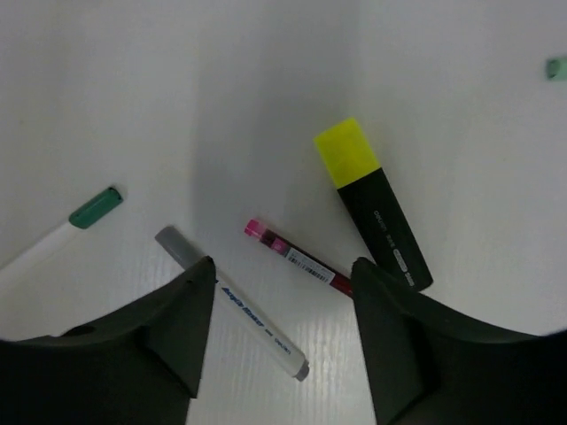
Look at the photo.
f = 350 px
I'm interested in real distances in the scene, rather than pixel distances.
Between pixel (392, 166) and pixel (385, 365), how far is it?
128 mm.
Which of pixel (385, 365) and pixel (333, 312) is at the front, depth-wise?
Pixel (385, 365).
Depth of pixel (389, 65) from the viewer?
199 mm.
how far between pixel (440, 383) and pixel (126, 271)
198 mm.
